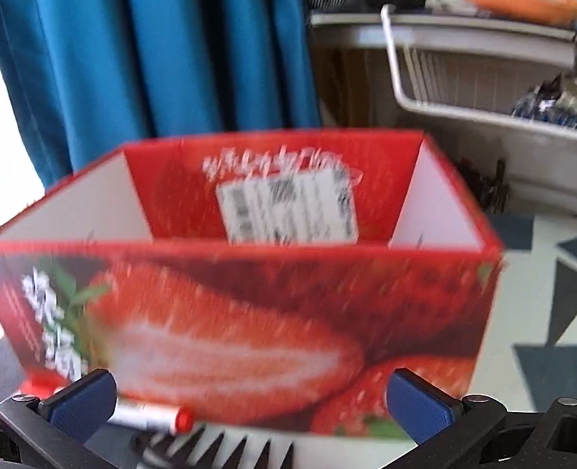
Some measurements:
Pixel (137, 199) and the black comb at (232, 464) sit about 29.8cm from each other.
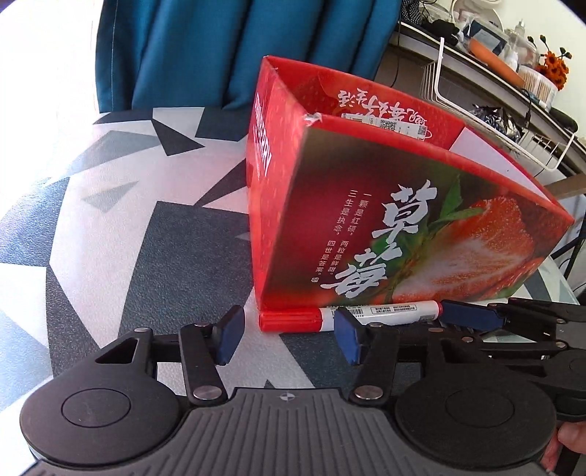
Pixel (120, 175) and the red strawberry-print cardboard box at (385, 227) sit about 26.3cm from each other.
